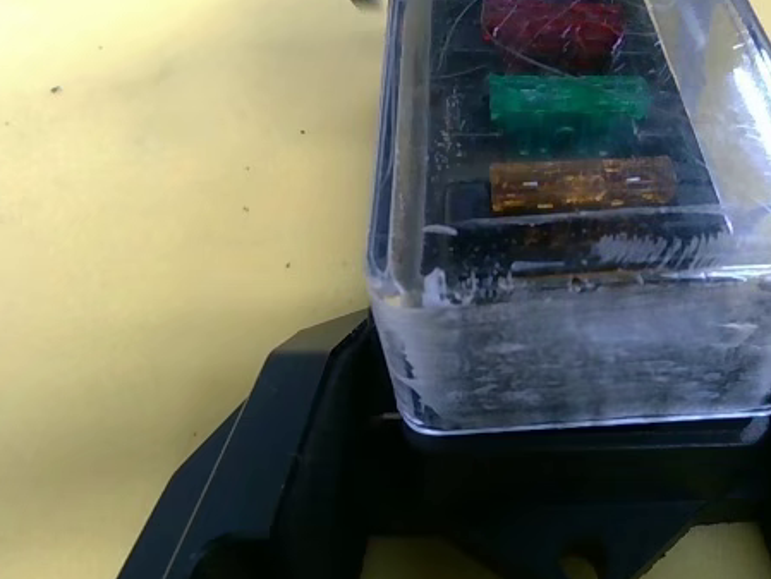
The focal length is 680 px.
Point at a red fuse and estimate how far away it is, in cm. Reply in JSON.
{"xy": [564, 33], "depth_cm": 8.3}
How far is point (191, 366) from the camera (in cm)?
10.0
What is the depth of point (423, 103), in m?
0.07
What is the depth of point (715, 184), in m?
0.06
